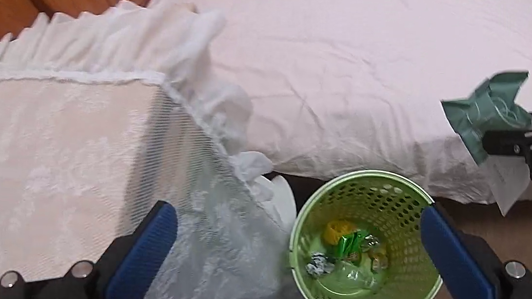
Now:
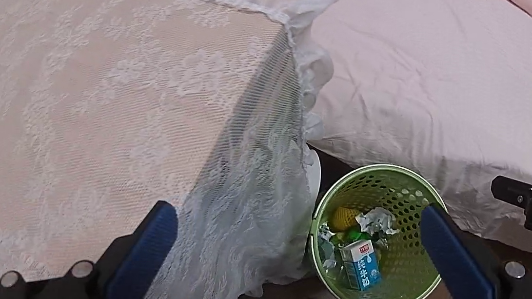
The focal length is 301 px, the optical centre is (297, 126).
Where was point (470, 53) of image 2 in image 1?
[417, 23]
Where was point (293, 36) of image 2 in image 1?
[179, 91]
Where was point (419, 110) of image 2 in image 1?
[375, 102]
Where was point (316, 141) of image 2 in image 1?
[277, 168]
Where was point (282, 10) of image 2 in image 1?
[156, 70]
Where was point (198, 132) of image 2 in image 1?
[99, 229]
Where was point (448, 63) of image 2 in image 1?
[396, 41]
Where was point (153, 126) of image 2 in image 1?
[66, 231]
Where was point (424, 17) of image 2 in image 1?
[358, 1]
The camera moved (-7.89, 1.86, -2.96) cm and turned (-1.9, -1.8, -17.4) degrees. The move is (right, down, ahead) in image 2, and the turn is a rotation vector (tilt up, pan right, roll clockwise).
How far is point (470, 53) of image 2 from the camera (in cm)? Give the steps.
Match in image 1: (417, 23)
Lens distortion: too large to triangulate
Depth: about 75.4 cm
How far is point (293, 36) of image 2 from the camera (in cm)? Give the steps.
Match in image 1: (179, 91)
Lens distortion: too large to triangulate
Depth: about 28.6 cm
